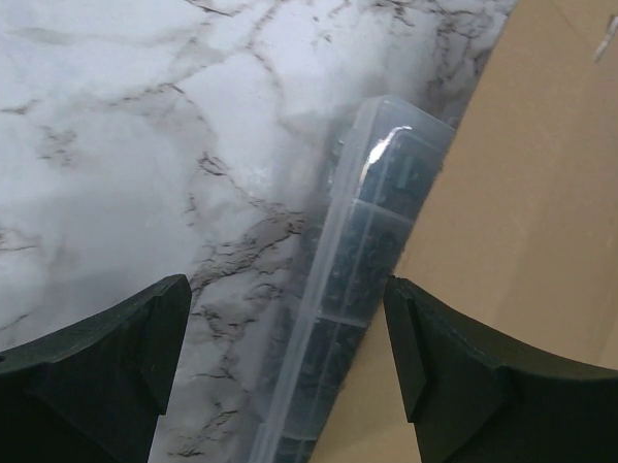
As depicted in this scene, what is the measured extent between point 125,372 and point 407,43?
8.52 inches

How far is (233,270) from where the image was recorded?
0.195 m

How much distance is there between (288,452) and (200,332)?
6.6cm

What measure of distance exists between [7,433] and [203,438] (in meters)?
0.153

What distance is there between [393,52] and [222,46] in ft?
0.318

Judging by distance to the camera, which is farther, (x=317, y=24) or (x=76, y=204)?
(x=317, y=24)

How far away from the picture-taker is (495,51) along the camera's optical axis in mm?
169

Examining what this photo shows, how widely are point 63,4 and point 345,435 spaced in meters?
0.199

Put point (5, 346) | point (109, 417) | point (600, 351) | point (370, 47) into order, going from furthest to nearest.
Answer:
1. point (600, 351)
2. point (370, 47)
3. point (5, 346)
4. point (109, 417)

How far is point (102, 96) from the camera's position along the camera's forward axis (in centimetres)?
16.3

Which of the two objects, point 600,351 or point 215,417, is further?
point 600,351

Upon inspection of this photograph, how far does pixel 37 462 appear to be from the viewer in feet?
0.224

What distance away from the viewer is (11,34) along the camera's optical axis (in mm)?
149

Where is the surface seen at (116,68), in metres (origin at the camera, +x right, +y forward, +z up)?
(-0.079, 0.165, 0.067)

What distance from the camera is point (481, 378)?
72 millimetres

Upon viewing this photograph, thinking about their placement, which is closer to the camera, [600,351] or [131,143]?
[131,143]

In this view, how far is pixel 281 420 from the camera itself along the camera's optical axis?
16.7cm

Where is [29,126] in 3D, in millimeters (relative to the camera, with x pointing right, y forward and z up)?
(-108, 153, 41)

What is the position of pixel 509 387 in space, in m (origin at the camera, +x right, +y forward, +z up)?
(0.031, 0.062, -0.024)

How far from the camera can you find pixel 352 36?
212 mm

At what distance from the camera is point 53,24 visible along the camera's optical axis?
15.4 centimetres

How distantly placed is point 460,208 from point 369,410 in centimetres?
9.1

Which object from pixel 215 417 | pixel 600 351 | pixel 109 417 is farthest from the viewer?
pixel 600 351
